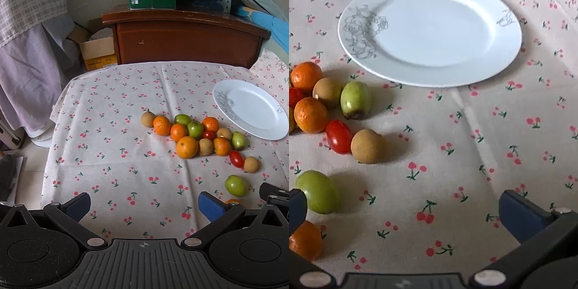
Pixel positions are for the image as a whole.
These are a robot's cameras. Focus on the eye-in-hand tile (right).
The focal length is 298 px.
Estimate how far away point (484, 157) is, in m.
0.233
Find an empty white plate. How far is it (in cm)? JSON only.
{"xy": [430, 34], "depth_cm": 31.9}
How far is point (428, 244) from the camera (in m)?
0.193
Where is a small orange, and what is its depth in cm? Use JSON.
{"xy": [305, 240], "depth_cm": 17.5}
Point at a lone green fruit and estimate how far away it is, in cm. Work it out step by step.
Pixel: (317, 191)
Endpoints: (307, 170), (332, 213)
Size in pixels = sqrt((332 - 307)**2 + (213 - 170)**2) = 50 px
Physical size ~ 3.5 cm
Depth = focal length * physical size / size in pixels = 298 * 3.5 / 50 = 20.9 cm
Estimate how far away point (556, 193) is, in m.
0.210
